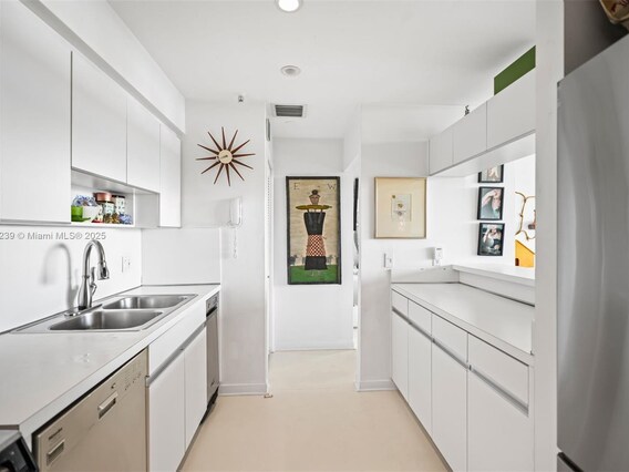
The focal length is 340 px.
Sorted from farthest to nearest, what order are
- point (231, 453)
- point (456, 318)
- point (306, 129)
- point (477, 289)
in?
1. point (306, 129)
2. point (477, 289)
3. point (231, 453)
4. point (456, 318)

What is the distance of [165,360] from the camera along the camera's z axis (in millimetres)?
1722

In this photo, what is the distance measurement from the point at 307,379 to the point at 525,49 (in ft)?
10.1

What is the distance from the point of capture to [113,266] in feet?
7.81

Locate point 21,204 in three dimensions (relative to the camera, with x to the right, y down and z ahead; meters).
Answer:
(-1.01, -0.11, 1.20)

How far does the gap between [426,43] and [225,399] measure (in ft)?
9.87

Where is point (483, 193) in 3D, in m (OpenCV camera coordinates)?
(1.49, -0.37, 3.00)

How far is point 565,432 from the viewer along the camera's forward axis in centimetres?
92

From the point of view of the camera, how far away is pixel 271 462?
2.08 m

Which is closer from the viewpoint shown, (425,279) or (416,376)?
(416,376)

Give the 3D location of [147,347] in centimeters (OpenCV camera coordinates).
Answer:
(-73, 49, 151)

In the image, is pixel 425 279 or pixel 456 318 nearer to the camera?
pixel 456 318

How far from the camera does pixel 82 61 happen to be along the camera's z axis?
1526 mm

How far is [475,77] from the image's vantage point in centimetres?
247

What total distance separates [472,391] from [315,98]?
2.36 meters

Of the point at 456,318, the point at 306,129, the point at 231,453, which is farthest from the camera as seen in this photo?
the point at 306,129

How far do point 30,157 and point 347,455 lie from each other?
7.34 feet

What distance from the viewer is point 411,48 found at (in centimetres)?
208

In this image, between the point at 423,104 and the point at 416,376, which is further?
the point at 423,104

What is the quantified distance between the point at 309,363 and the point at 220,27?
3.08m

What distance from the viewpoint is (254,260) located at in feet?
9.78

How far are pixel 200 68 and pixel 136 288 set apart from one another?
171 cm

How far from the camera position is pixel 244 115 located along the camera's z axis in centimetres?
294
